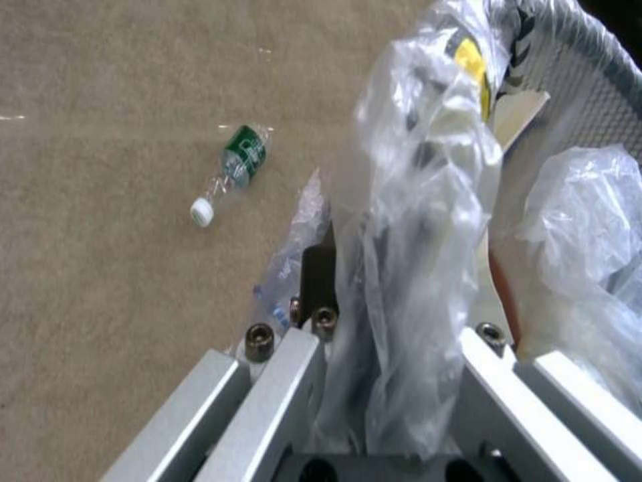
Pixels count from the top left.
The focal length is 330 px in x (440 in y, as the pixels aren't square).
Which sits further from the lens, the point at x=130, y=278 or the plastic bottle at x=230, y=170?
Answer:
the plastic bottle at x=230, y=170
